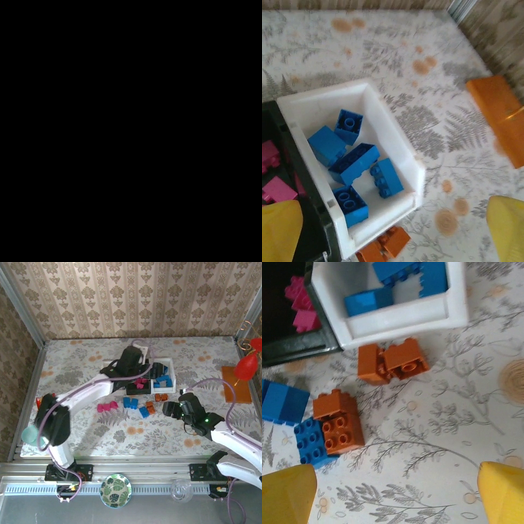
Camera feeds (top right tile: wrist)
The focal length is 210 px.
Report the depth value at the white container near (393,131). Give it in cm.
26.6 cm
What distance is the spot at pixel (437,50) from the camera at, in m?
0.508 m
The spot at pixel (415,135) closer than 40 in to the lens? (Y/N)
Y
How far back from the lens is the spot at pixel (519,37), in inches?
21.0 in
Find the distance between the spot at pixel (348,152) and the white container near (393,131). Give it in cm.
8.3 cm
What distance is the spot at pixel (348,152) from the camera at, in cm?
30.8 cm
